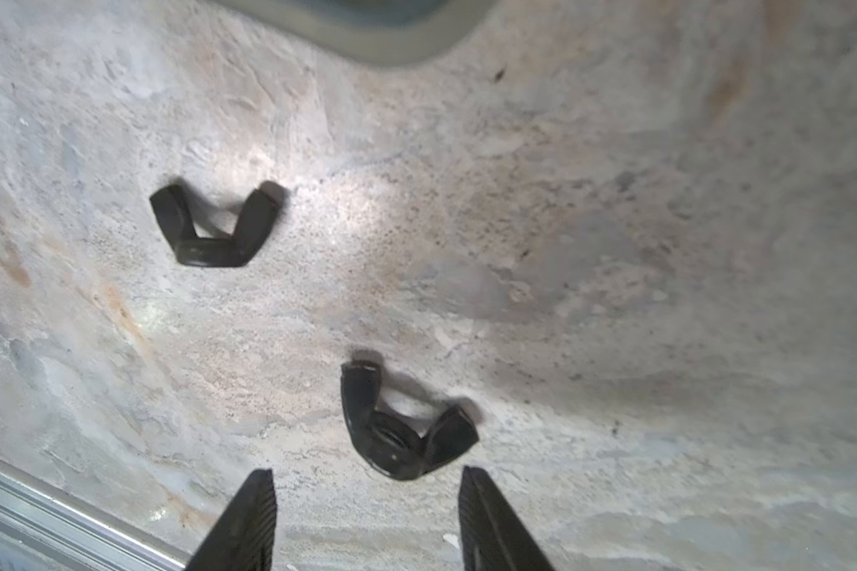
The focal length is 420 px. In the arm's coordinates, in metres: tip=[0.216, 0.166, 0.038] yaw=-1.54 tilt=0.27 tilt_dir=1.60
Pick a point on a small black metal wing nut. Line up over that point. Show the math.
Small black metal wing nut: pixel (405, 454)
Going straight down, the gripper lands at: (403, 378)
Error right in the picture ≈ 0.003 m
Error up in the picture ≈ -0.018 m
Picture right, in the arm's axes = (cos(yaw), sin(yaw)) = (cos(-1.54), sin(-1.54)) = (0.031, -1.000)
Picture up, in the arm's axes = (-sin(yaw), cos(yaw)) = (1.000, 0.031)
Move = error right · picture right + error up · picture up = 0.003 · (0.031, -1.000) + (-0.018) · (1.000, 0.031) = (-0.018, -0.004) m
Target = tip + move = (0.216, 0.166) + (-0.018, -0.004) = (0.198, 0.162) m
Length of the move = √((-0.018)² + (-0.004)²) = 0.018 m
Lined up before the move (within 0.02 m)? 0.018 < 0.02, so yes
